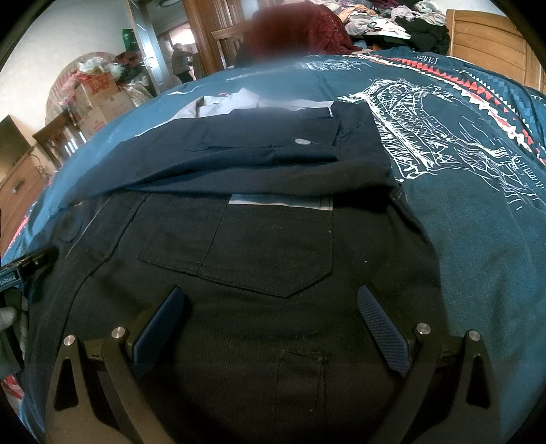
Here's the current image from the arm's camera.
Query: Is the gap between the camera and the spot at pixel x=346, y=304 smaller than 4.6 centimeters? Answer yes or no.
Result: No
Query: What distance separates the patch pocket at pixel x=253, y=253 from the camera? Give it in cm.
Result: Maybe 12 centimeters.
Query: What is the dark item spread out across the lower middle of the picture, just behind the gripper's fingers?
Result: It is a dark garment with a pocket stitched onto it.
Query: Distance between the patch pocket at pixel x=253, y=253 and the spot at pixel x=346, y=304 please
Give it in cm.
Result: Just about 6 centimeters.
Query: Quick one: depth of the spot at pixel x=336, y=369? Give it in cm.
Result: 7 centimeters from the camera.
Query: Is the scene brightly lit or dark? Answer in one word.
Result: Bright
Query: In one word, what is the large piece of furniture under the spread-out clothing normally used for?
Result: Sleeping
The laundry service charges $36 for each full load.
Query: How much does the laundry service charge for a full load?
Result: $36 per load
